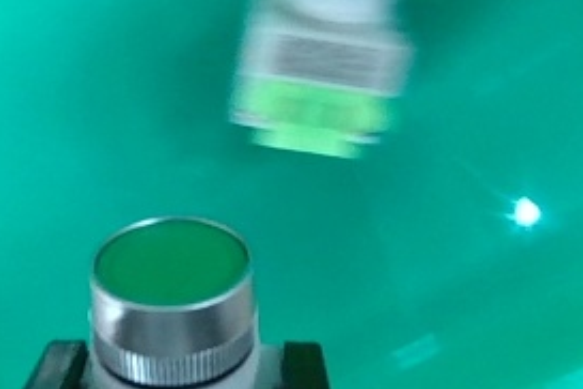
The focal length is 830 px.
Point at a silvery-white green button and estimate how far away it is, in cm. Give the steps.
Pixel: (171, 278)
Edges: (174, 219), (174, 387)
Span in pixels = 387 - 219 = 168 px
Physical span: about 2.9 cm
Distance = focal length * physical span / span in pixels = 830 * 2.9 / 168 = 14.3 cm
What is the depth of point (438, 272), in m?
0.281
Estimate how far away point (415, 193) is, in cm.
26.6
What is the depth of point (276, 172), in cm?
26.2
